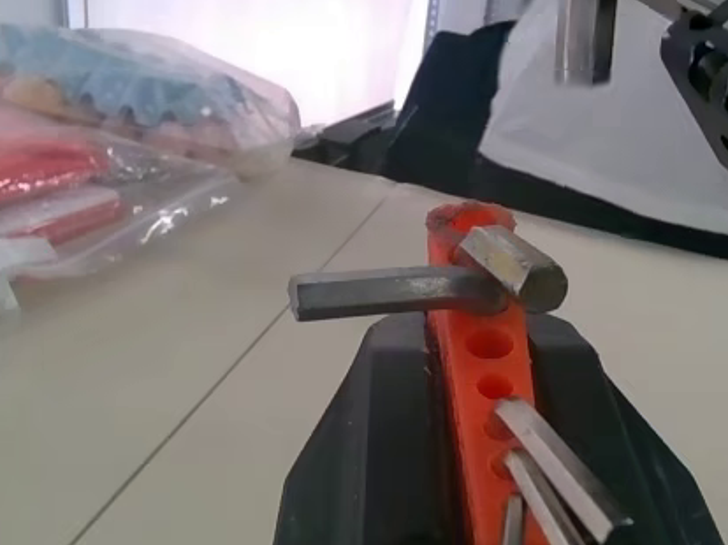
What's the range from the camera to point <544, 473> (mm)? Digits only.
60

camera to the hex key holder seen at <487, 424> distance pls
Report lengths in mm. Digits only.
65

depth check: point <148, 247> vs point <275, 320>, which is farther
point <148, 247>

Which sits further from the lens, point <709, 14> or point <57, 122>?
point <57, 122>

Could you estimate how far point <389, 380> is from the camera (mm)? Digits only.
72

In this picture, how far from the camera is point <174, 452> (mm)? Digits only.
337

